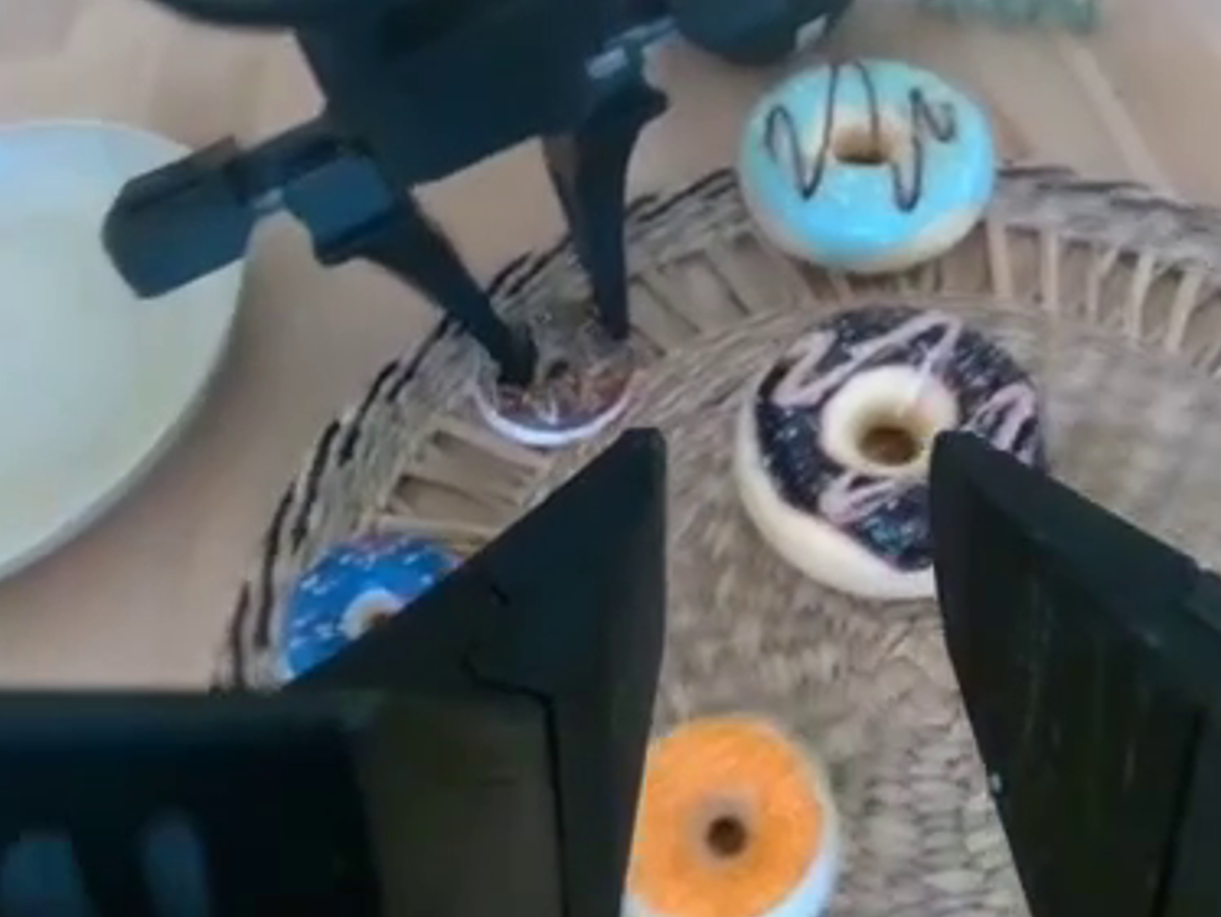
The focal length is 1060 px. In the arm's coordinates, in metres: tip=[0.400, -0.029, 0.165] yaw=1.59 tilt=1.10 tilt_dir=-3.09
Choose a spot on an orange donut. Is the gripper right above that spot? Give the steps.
Orange donut: pixel (739, 837)
Going straight down, the gripper lands at: (791, 896)
Gap right in the image ≈ -0.011 m
Gap up in the image ≈ 0.012 m
Image right, in the arm's axes = (cos(yaw), sin(yaw)) = (cos(1.59), sin(1.59)) = (-0.019, 1.000)
Image up, in the arm's axes = (-sin(yaw), cos(yaw)) = (-1.000, -0.019)
Move = gap right · image right + gap up · image up = -0.011 · (-0.019, 1.000) + 0.012 · (-1.000, -0.019) = (-0.012, -0.011) m
New position = tip + move = (0.400, -0.029) + (-0.012, -0.011) = (0.388, -0.040) m
Length of the move = √((-0.012)² + (-0.011)²) = 0.016 m
Lined up (within 0.02 m)? 0.016 < 0.02, so yes
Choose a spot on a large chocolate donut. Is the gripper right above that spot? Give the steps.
Large chocolate donut: pixel (889, 376)
Going straight down, the gripper lands at: (791, 896)
Gap right in the image ≈ 0.033 m
Gap up in the image ≈ 0.118 m
Image right, in the arm's axes = (cos(yaw), sin(yaw)) = (cos(1.59), sin(1.59)) = (-0.019, 1.000)
Image up, in the arm's axes = (-sin(yaw), cos(yaw)) = (-1.000, -0.019)
Move = gap right · image right + gap up · image up = 0.033 · (-0.019, 1.000) + 0.118 · (-1.000, -0.019) = (-0.119, 0.031) m
New position = tip + move = (0.400, -0.029) + (-0.119, 0.031) = (0.281, 0.002) m
Length of the move = √((-0.119)² + 0.031²) = 0.123 m
Lined up (within 0.02 m)? 0.123 ≥ 0.02, so no
